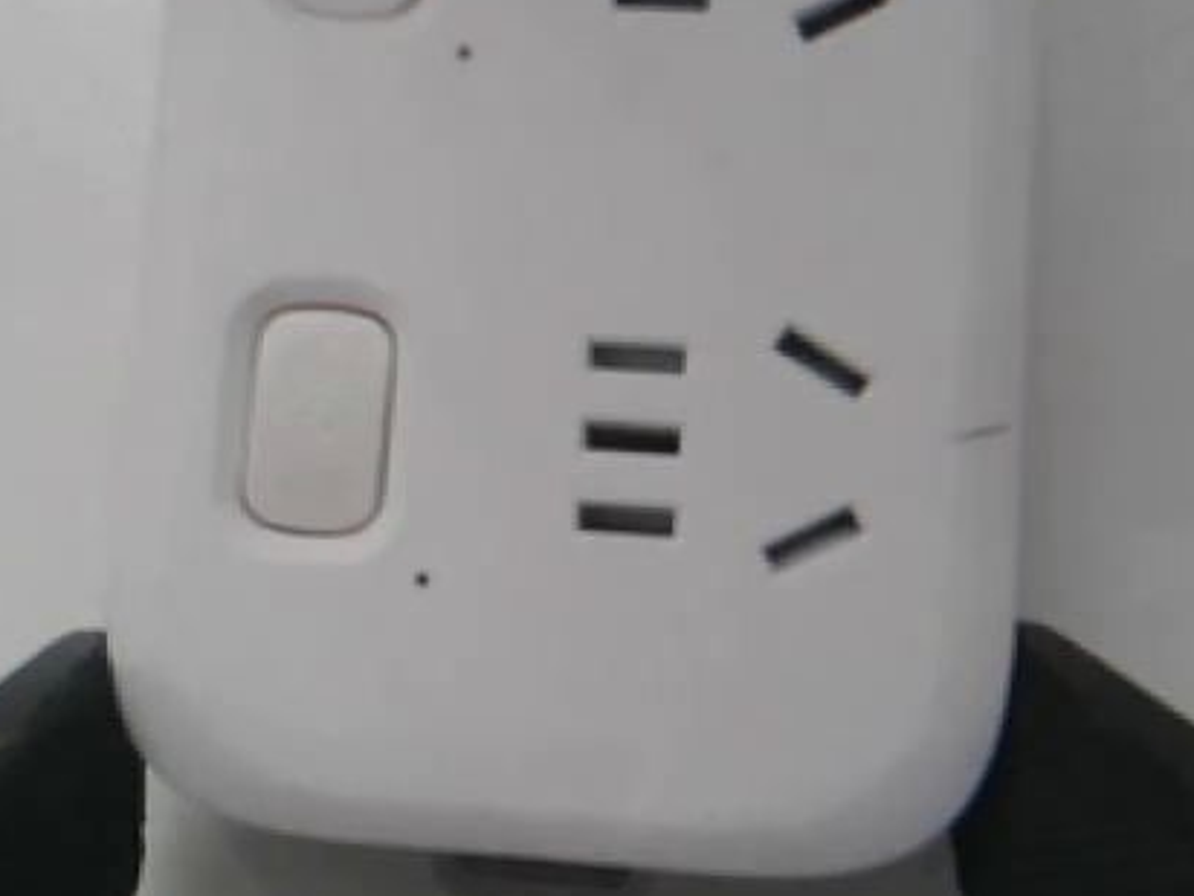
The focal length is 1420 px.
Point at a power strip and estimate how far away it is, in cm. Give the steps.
Location: (549, 650)
Opposite edges: (151, 302), (1025, 331)
Apparent size = √((1025 − 151)² + (331 − 302)²) = 874 px
Actual size ≈ 6.9 cm
Distance from the camera = focal length × actual size / apparent size = 1420 × 6.9 / 874 = 11.2 cm
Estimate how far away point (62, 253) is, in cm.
14.4
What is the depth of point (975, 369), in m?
0.11
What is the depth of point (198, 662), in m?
0.11
